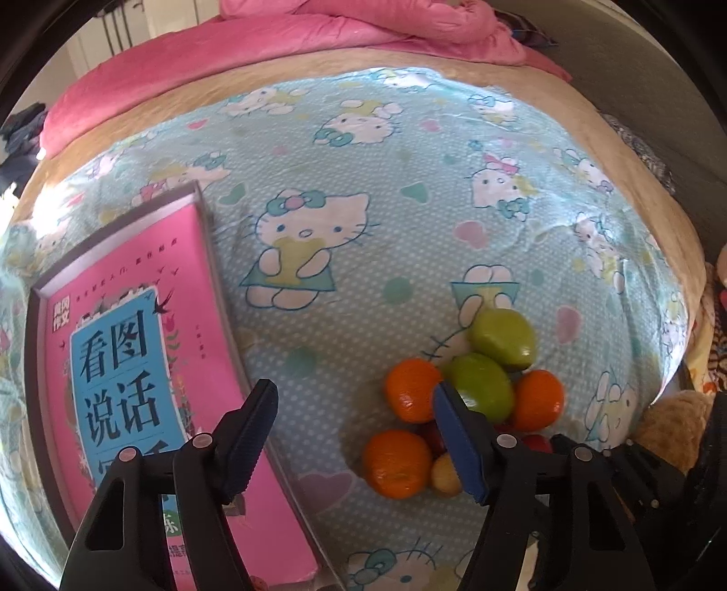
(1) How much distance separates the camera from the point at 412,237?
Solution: 215 mm.
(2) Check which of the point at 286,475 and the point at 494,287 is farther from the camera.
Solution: The point at 494,287.
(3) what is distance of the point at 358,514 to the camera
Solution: 139 mm.
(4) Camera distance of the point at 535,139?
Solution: 313 mm.
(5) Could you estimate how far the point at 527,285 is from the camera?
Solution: 207 mm.
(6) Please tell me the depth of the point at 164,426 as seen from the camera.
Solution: 138 mm.
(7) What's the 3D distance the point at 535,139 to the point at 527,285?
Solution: 302 mm.
